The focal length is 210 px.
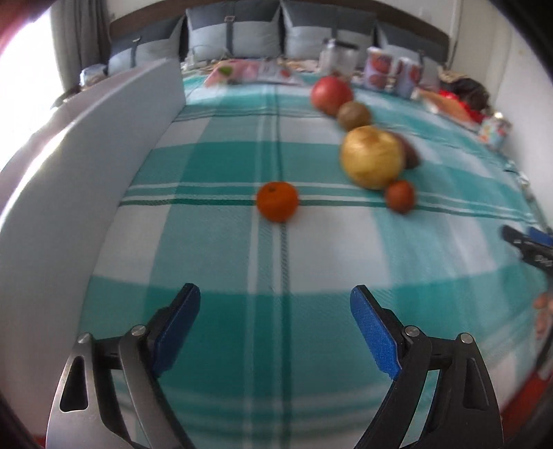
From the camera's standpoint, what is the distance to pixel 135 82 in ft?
0.526

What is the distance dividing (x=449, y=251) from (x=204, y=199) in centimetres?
23.7

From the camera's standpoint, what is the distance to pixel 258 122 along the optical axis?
0.874 feet

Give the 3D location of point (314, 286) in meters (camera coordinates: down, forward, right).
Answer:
(0.040, 0.139, 0.027)

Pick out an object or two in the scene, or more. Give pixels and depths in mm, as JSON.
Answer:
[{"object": "small reddish-brown fruit", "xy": [400, 196], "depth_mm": 162}, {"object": "dark brown fruit", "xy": [411, 155], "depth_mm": 193}, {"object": "large yellow fruit", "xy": [372, 157], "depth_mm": 161}, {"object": "red apple", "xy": [331, 94], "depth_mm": 250}, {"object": "jar", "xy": [334, 52], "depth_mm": 341}, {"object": "kiwi", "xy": [353, 116], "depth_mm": 231}]

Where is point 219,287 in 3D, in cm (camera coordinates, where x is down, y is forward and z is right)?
(4.0, 13.6, -3.6)

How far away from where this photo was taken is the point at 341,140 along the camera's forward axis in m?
0.246

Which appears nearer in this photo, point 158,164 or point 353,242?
point 353,242

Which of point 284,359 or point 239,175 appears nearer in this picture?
point 284,359

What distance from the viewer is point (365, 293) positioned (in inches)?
3.86

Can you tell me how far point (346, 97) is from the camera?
0.248 metres

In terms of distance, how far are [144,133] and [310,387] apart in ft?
0.981

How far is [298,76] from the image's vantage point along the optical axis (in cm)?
38.1

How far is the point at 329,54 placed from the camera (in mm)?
350

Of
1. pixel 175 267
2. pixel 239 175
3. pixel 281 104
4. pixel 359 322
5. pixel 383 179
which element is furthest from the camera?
pixel 281 104

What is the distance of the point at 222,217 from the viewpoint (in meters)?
0.170

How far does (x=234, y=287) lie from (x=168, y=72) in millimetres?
316
